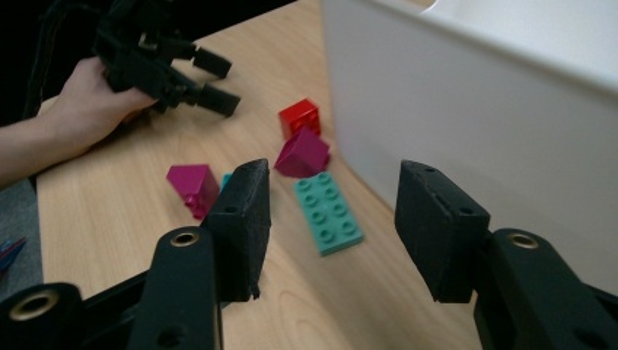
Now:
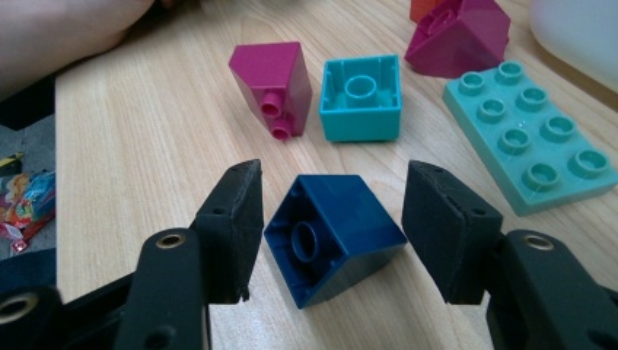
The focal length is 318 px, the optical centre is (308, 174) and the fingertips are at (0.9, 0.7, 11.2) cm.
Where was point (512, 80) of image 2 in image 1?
[322, 183]
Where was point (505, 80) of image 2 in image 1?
[319, 183]
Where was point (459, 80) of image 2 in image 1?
[298, 183]
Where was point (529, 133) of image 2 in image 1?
[326, 212]
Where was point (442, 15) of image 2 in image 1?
[295, 142]
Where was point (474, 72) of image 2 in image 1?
[306, 178]
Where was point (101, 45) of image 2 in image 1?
[74, 153]
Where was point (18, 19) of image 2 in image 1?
[19, 144]
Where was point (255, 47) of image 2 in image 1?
[183, 167]
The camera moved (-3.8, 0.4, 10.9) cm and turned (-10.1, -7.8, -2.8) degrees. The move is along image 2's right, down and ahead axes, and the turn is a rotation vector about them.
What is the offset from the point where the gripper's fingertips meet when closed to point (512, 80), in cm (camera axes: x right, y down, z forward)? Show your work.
In image 1: (322, 183)
Lens distortion: small
With the camera's turn undone = (322, 183) rotated by (10.1, 7.8, 2.8) degrees = (367, 128)
Shift in x = 367 − 512 = -145 px
Pixels from centre = 367 − 308 = 59 px
Depth = (focal length × move right − pixels from centre × move ahead) / shift = (318 × (-3.8) − 59 × 10.9) / (-145) = (-1208.4 − 643.1) / (-145) = -1851.5 / (-145) = 12.8 cm
Right of the camera = (x − centre x) × depth / focal length = (512 − 308) × 12.8 / 318 = 8.2 cm
Down from the camera = (y − centre y) × depth / focal length = (80 − 174) × 12.8 / 318 = -3.8 cm
Offset = (right, down, depth) − fingertips = (8.2, -3.8, 12.8) − (0.9, 0.7, 11.2) = (7.3, -4.5, 1.6) cm
Between the fingers? no
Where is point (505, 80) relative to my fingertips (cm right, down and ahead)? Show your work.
In image 1: (319, 183)
Lens distortion: small
With the camera's turn undone = (319, 183) rotated by (10.1, 7.8, 2.8) degrees = (364, 128)
Shift in x = 364 − 505 = -141 px
Pixels from centre = 364 − 308 = 56 px
Depth = (focal length × move right − pixels from centre × move ahead) / shift = (318 × (-3.8) − 56 × 10.9) / (-141) = (-1208.4 − 610.4) / (-141) = -1818.8 / (-141) = 12.9 cm
Right of the camera = (x − centre x) × depth / focal length = (505 − 308) × 12.9 / 318 = 8.0 cm
Down from the camera = (y − centre y) × depth / focal length = (80 − 174) × 12.9 / 318 = -3.8 cm
Offset = (right, down, depth) − fingertips = (8.0, -3.8, 12.9) − (0.9, 0.7, 11.2) = (7.1, -4.5, 1.7) cm
Between the fingers? no
